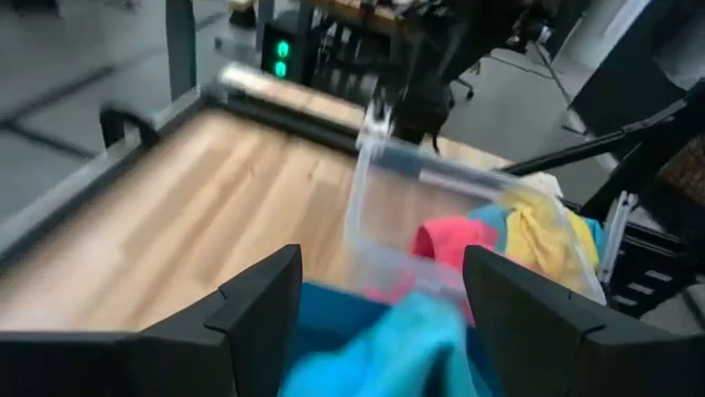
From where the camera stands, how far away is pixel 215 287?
1.330ft

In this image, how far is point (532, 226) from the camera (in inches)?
21.47

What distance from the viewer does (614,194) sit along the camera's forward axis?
0.601 metres

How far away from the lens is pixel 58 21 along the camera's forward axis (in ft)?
8.533

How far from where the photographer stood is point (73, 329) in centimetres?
33.7

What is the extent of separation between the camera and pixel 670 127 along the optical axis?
1.686ft

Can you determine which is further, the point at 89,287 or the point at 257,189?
the point at 257,189

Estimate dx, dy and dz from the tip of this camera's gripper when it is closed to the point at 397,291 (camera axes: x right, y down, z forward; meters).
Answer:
(0.032, 0.070, 0.245)

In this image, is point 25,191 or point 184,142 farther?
point 25,191

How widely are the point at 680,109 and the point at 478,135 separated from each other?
251.5 cm

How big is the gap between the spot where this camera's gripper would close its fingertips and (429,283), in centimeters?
23.5

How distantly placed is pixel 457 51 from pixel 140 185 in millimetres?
435

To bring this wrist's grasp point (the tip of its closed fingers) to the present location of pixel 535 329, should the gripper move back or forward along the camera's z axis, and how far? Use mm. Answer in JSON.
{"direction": "back", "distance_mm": 38}

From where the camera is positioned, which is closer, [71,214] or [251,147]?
[71,214]

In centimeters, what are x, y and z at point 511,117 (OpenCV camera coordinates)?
(146.3, -78.5, 331.6)

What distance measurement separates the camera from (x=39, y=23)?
2.510m

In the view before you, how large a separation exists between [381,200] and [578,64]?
5008 millimetres

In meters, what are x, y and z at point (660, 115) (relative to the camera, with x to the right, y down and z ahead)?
(0.453, -0.128, 0.523)

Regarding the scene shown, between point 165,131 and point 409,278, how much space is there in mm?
457

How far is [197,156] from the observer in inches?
21.81

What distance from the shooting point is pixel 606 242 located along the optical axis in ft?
1.906

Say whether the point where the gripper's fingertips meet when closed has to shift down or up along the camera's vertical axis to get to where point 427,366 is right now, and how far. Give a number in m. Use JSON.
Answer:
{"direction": "down", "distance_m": 0.100}

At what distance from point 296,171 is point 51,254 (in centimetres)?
33.1

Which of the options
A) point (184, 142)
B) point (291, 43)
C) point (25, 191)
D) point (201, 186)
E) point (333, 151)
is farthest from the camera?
point (291, 43)

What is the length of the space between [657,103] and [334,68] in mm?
2428

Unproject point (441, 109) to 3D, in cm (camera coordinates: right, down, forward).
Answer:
(13.2, -14.0, 54.5)

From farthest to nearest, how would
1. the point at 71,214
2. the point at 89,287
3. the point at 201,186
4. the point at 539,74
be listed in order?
the point at 539,74 > the point at 201,186 > the point at 71,214 > the point at 89,287
